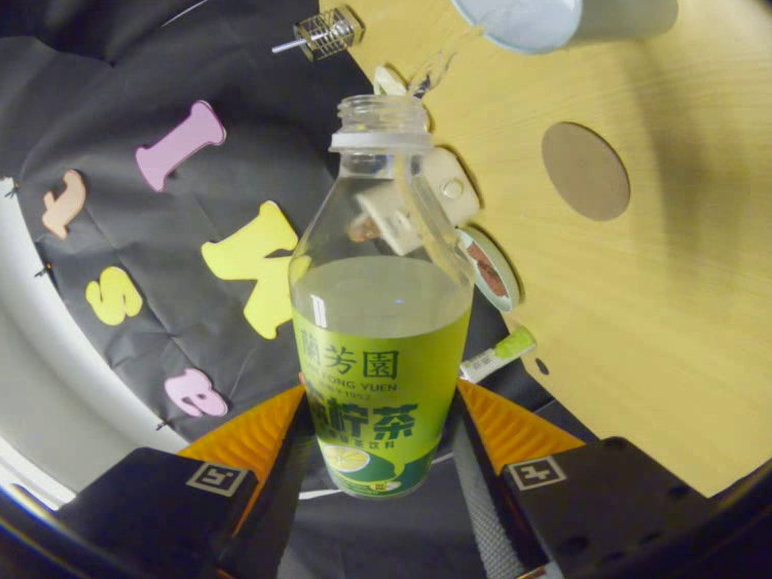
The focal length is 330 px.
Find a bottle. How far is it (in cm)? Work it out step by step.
Location: (378, 263)
Edges: (292, 305), (472, 286)
Apparent size = √((472 - 292)² + (305 - 286)²) = 181 px
Real size ≈ 5.6 cm
Depth = focal length · real size / apparent size = 330 · 5.6 / 181 = 10.2 cm
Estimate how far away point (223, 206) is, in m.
0.827
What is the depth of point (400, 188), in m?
0.099
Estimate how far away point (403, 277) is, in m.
0.093
